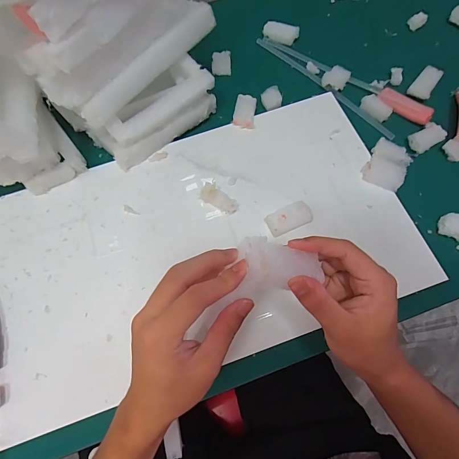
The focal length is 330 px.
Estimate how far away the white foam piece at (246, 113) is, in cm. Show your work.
Opposite edges: (246, 94), (242, 128)
True size ≈ 4.9 cm
Size in pixels = √((246 − 242)² + (128 − 94)²) = 34 px
Distance = focal length × true size ÷ size in pixels = 330 × 4.9 ÷ 34 = 47.6 cm
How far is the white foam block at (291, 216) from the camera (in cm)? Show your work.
Opposite edges: (268, 227), (310, 208)
True size ≈ 5.7 cm
Size in pixels = √((310 − 268)² + (227 − 208)²) = 46 px
Distance = focal length × true size ÷ size in pixels = 330 × 5.7 ÷ 46 = 40.9 cm
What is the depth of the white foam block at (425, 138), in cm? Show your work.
Opposite edges: (410, 148), (442, 127)
True size ≈ 5.0 cm
Size in pixels = √((442 − 410)² + (148 − 127)²) = 38 px
Distance = focal length × true size ÷ size in pixels = 330 × 5.0 ÷ 38 = 43.4 cm
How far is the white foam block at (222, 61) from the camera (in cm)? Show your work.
Opposite edges: (223, 50), (223, 76)
True size ≈ 4.0 cm
Size in pixels = 76 − 50 = 26 px
Distance = focal length × true size ÷ size in pixels = 330 × 4.0 ÷ 26 = 50.8 cm
